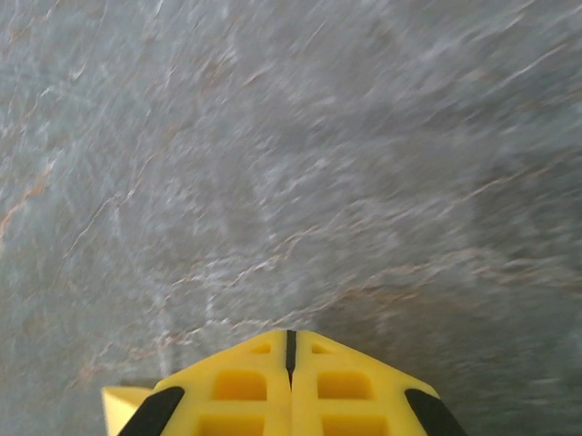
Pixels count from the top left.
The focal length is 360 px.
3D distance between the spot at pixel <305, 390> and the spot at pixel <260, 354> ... 0.016 m
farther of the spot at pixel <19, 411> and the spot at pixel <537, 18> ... The spot at pixel <19, 411>
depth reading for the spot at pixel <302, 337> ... 0.085 m
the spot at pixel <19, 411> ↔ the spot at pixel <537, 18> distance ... 0.299 m
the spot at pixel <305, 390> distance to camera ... 0.063 m
